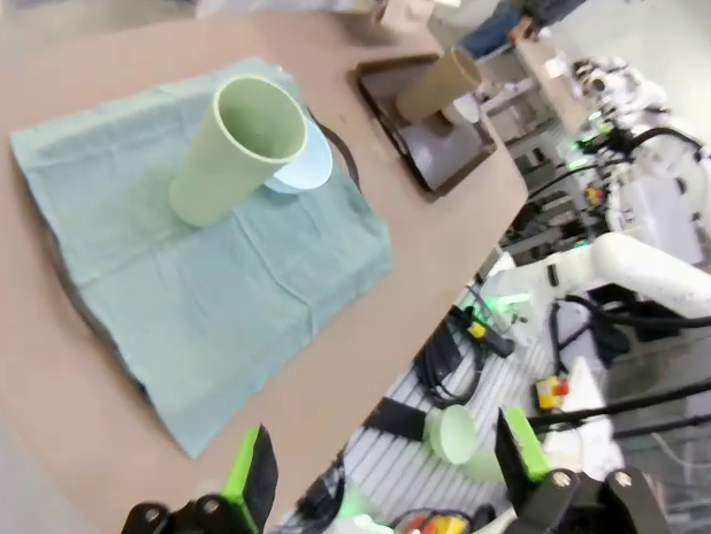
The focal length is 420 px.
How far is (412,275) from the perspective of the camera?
64.7 cm

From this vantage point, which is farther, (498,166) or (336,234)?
(498,166)

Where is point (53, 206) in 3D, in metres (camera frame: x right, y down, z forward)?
(-0.284, -0.059, 0.319)

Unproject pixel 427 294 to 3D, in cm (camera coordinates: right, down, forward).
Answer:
(11.4, 4.3, 65.4)

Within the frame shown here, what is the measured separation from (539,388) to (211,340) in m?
0.950

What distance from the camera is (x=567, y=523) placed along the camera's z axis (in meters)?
0.079

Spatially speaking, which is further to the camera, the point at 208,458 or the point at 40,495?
the point at 208,458

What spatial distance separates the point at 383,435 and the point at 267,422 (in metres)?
0.326

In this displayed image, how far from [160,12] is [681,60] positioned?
4989 mm

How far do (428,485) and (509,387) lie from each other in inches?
15.14

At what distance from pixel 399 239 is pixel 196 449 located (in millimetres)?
430

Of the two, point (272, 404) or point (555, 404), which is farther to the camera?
point (555, 404)

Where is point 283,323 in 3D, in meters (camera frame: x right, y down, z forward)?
(-0.077, 0.061, 0.440)

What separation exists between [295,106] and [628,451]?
326.6cm

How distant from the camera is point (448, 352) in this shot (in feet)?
2.787

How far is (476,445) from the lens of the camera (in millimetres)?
840

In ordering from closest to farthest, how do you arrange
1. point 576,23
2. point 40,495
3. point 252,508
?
point 252,508 → point 40,495 → point 576,23

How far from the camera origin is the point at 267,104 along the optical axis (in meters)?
0.357

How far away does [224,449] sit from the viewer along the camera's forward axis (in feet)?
1.248

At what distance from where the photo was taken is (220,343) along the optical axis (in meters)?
0.398

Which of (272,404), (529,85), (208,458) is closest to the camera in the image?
(208,458)

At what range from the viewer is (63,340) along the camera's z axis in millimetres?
309

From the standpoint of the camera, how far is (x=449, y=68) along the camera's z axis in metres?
0.651
